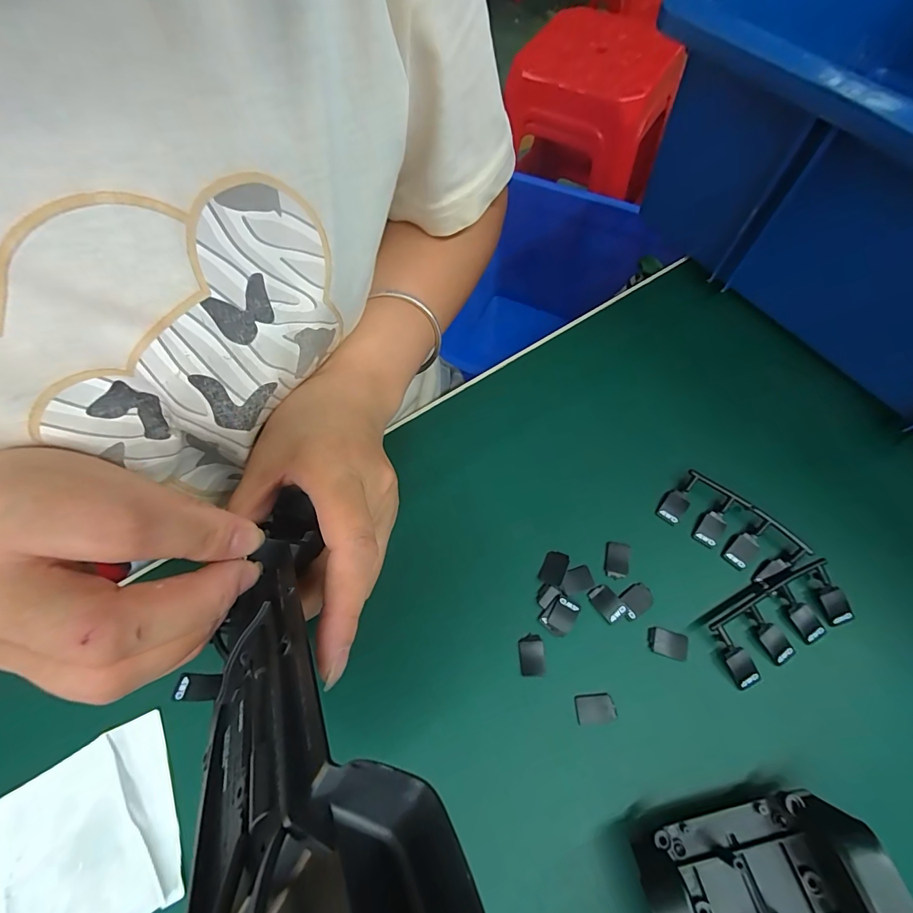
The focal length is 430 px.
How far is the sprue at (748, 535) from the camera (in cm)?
20.8
